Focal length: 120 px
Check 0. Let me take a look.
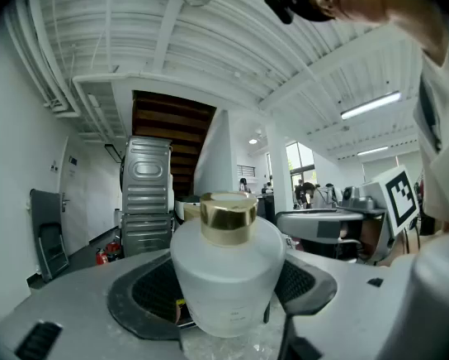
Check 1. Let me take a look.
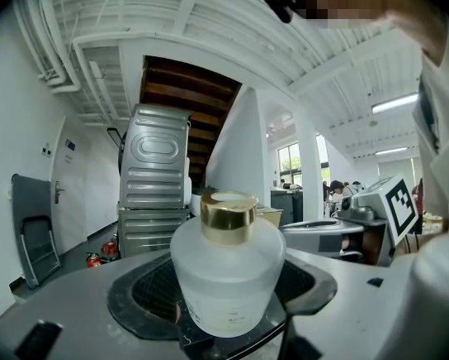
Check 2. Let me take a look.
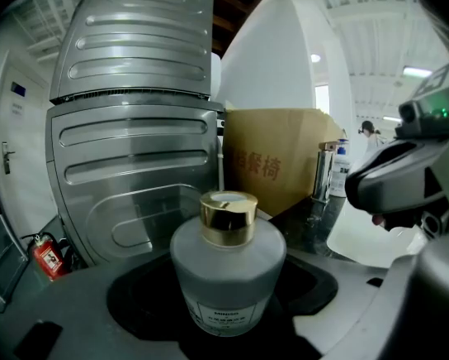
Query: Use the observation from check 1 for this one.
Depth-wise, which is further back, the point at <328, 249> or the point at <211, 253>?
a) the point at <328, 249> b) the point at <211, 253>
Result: a
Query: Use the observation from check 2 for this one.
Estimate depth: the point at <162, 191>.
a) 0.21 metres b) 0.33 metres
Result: b
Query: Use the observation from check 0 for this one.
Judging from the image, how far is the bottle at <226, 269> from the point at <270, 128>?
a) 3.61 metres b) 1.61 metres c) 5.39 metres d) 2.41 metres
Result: d
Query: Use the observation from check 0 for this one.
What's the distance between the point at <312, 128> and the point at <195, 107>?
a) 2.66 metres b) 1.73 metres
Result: a
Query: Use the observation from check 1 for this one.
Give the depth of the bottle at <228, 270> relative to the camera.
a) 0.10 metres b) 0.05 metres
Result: b
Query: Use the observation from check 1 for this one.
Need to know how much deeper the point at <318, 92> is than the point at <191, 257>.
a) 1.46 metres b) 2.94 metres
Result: a
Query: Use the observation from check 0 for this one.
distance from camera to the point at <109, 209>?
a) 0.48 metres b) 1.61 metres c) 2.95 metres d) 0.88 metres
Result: c
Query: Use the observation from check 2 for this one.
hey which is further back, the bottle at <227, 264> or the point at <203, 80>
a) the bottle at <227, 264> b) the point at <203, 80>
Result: b
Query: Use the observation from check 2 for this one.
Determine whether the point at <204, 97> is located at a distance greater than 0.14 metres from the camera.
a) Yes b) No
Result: a
